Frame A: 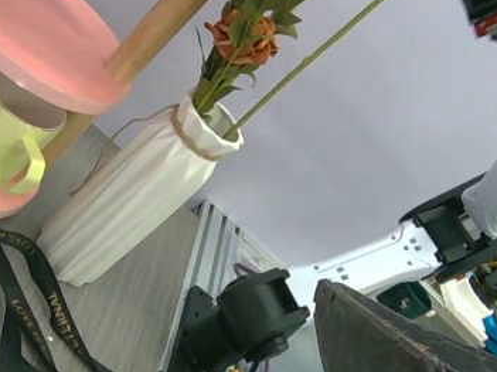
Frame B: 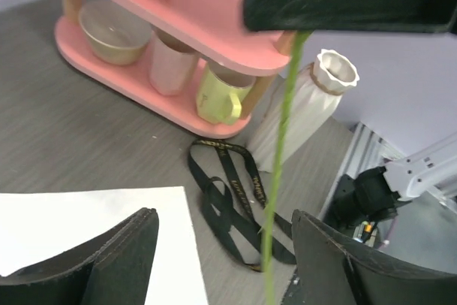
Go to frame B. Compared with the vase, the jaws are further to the left in the image.
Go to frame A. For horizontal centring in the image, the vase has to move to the right.
